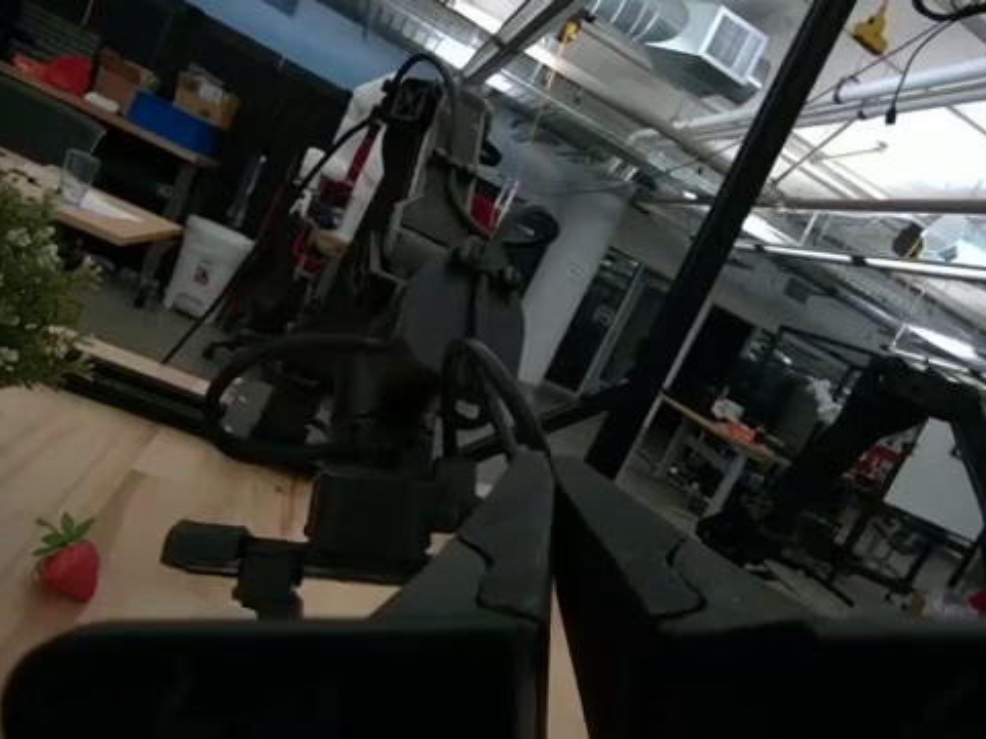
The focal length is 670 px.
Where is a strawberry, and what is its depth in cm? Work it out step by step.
Location: (70, 561)
Edges: (61, 527), (75, 597)
Span in pixels = sqrt((75 - 61)^2 + (597 - 527)^2) = 71 px
True span: about 4.4 cm
Depth = focal length * true span / span in pixels = 670 * 4.4 / 71 = 41.5 cm
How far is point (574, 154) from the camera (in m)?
5.419
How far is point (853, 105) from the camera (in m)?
3.617
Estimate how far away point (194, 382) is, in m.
0.795
